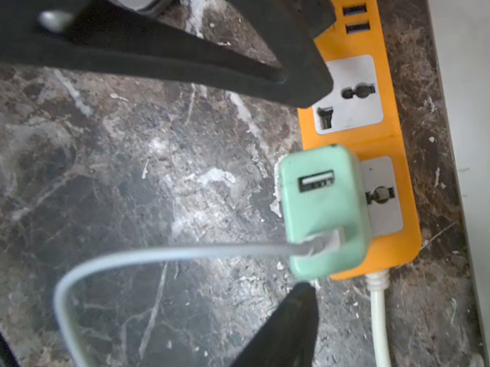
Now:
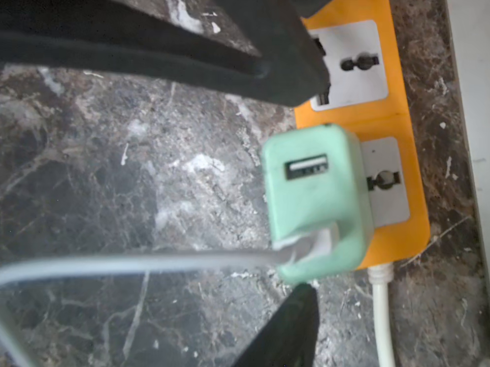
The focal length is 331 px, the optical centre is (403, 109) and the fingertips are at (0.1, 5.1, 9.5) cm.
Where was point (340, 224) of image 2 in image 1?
[346, 228]
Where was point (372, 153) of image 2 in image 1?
[369, 171]
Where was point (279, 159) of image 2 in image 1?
[293, 174]
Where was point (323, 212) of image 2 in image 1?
[331, 219]
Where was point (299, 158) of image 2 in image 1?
[310, 173]
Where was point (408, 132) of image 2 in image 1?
[401, 150]
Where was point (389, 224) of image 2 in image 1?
[385, 234]
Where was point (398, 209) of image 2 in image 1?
[392, 221]
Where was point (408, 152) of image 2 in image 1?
[401, 169]
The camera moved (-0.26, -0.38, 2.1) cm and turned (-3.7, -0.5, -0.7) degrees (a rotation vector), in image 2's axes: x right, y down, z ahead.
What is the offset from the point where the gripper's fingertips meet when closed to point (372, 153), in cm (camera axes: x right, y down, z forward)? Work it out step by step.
In image 1: (369, 171)
Lens distortion: small, but non-square pixels can throw off triangulation
Estimated depth ≈ 14.1 cm
Right of the camera = (x − centre x) × depth / focal length = (372 − 403) × 14.1 / 331 = -1.3 cm
Down from the camera = (y − centre y) × depth / focal length = (153 − 109) × 14.1 / 331 = 1.9 cm
From the fingertips = (right, down, depth) − fingertips = (-1.3, 1.9, 14.1) − (0.1, 5.1, 9.5) = (-1.4, -3.2, 4.6) cm
Between the fingers? no
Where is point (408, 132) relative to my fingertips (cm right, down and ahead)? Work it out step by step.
In image 1: (401, 150)
Lens distortion: small
With the camera's turn undone = (401, 150) rotated by (3.7, 0.5, 0.7) degrees = (404, 128)
Disparity in x = 404 − 408 = -4 px, too small to triangulate
Estimated depth ≈ 14.4 cm
Right of the camera = (x − centre x) × depth / focal length = (408 − 403) × 14.4 / 331 = 0.2 cm
Down from the camera = (y − centre y) × depth / focal length = (132 − 109) × 14.4 / 331 = 1.0 cm
From the fingertips = (right, down, depth) − fingertips = (0.2, 1.0, 14.4) − (0.1, 5.1, 9.5) = (0.1, -4.1, 4.9) cm
Between the fingers? no
